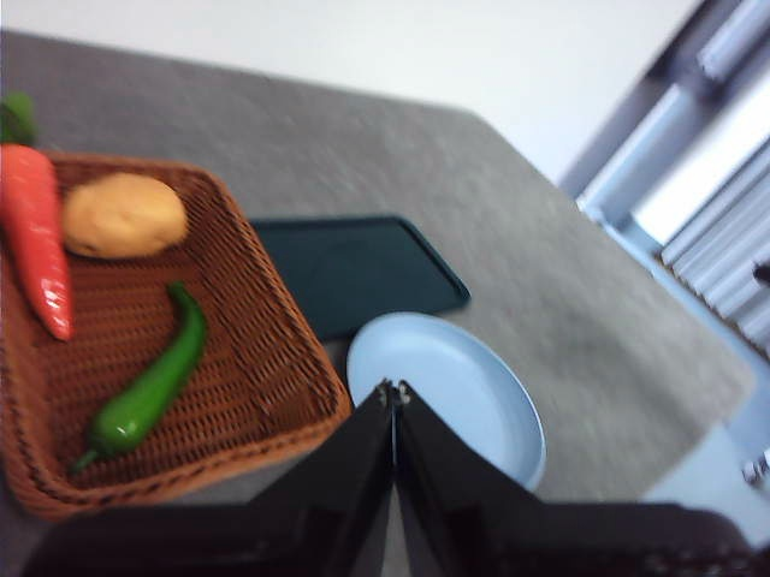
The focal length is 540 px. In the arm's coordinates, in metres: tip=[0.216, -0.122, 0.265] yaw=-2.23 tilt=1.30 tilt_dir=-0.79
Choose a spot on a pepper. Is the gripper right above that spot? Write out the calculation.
Pepper: pixel (147, 386)
Spot straight below the gripper: below the image
Error right in the image ≈ -0.073 m
Error up in the image ≈ 0.157 m
Image right, in the arm's axes = (cos(yaw), sin(yaw)) = (cos(-2.23), sin(-2.23)) = (-0.612, -0.790)
Image up, in the arm's axes = (-sin(yaw), cos(yaw)) = (0.790, -0.612)
Move = error right * image right + error up * image up = -0.073 * (-0.612, -0.790) + 0.157 * (0.790, -0.612) = (0.169, -0.038) m
New position = tip + move = (0.216, -0.122) + (0.169, -0.038) = (0.385, -0.160) m
Distance to move = sqrt(0.169^2 + (-0.038)^2) = 0.173 m
Lined up (within 0.02 m)? 0.173 >= 0.02, so no
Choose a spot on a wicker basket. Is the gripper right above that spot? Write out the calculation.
Wicker basket: pixel (271, 361)
Spot straight below the gripper: below the image
Error right in the image ≈ -0.002 m
Error up in the image ≈ 0.216 m
Image right, in the arm's axes = (cos(yaw), sin(yaw)) = (cos(-2.23), sin(-2.23)) = (-0.612, -0.790)
Image up, in the arm's axes = (-sin(yaw), cos(yaw)) = (0.790, -0.612)
Move = error right * image right + error up * image up = -0.002 * (-0.612, -0.790) + 0.216 * (0.790, -0.612) = (0.172, -0.131) m
New position = tip + move = (0.216, -0.122) + (0.172, -0.131) = (0.388, -0.253) m
Distance to move = sqrt(0.172^2 + (-0.131)^2) = 0.216 m
Lined up (within 0.02 m)? 0.216 >= 0.02, so no
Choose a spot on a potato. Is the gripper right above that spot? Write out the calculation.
Potato: pixel (125, 215)
Spot straight below the gripper: below the image
Error right in the image ≈ -0.136 m
Error up in the image ≈ 0.279 m
Image right, in the arm's axes = (cos(yaw), sin(yaw)) = (cos(-2.23), sin(-2.23)) = (-0.612, -0.790)
Image up, in the arm's axes = (-sin(yaw), cos(yaw)) = (0.790, -0.612)
Move = error right * image right + error up * image up = -0.136 * (-0.612, -0.790) + 0.279 * (0.790, -0.612) = (0.304, -0.063) m
New position = tip + move = (0.216, -0.122) + (0.304, -0.063) = (0.520, -0.185) m
Distance to move = sqrt(0.304^2 + (-0.063)^2) = 0.310 m
Lined up (within 0.02 m)? 0.310 >= 0.02, so no
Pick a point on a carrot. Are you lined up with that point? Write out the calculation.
Carrot: pixel (37, 239)
Spot straight below the gripper: below the image
Error right in the image ≈ -0.177 m
Error up in the image ≈ 0.236 m
Image right, in the arm's axes = (cos(yaw), sin(yaw)) = (cos(-2.23), sin(-2.23)) = (-0.612, -0.790)
Image up, in the arm's axes = (-sin(yaw), cos(yaw)) = (0.790, -0.612)
Move = error right * image right + error up * image up = -0.177 * (-0.612, -0.790) + 0.236 * (0.790, -0.612) = (0.295, -0.005) m
New position = tip + move = (0.216, -0.122) + (0.295, -0.005) = (0.511, -0.127) m
Distance to move = sqrt(0.295^2 + (-0.005)^2) = 0.295 m
Lined up (within 0.02 m)? 0.295 >= 0.02, so no
